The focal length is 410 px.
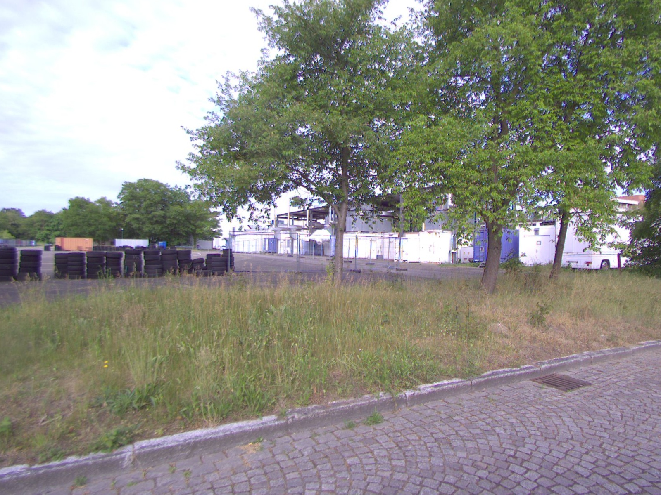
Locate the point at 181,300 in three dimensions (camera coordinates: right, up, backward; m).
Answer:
(-2.46, -0.85, -6.89)

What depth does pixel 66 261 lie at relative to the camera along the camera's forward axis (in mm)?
16093

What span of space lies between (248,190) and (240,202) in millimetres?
482

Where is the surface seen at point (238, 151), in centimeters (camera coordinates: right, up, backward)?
(-217, 220, -984)

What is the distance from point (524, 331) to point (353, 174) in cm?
529

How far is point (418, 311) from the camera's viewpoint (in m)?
7.08

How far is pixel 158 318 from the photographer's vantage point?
5.49m

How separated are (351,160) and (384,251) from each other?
117 feet

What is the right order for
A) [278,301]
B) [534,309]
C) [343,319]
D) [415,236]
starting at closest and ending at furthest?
1. [343,319]
2. [278,301]
3. [534,309]
4. [415,236]

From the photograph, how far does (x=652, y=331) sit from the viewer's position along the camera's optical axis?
22.2 feet

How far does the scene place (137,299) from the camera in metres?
6.47

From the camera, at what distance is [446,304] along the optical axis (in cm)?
776

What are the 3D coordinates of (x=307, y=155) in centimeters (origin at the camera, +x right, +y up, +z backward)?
(-48, 196, -909)

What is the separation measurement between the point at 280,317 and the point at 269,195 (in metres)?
6.71

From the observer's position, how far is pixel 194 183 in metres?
8.71

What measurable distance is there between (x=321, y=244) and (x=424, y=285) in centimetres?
5003

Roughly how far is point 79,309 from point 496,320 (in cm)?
628

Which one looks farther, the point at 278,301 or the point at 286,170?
the point at 286,170

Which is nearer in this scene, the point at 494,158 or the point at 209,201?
the point at 494,158

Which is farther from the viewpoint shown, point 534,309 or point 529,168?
point 529,168

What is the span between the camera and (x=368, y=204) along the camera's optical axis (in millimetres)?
11015

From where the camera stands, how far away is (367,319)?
6074mm

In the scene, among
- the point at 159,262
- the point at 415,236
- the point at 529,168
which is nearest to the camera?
the point at 529,168
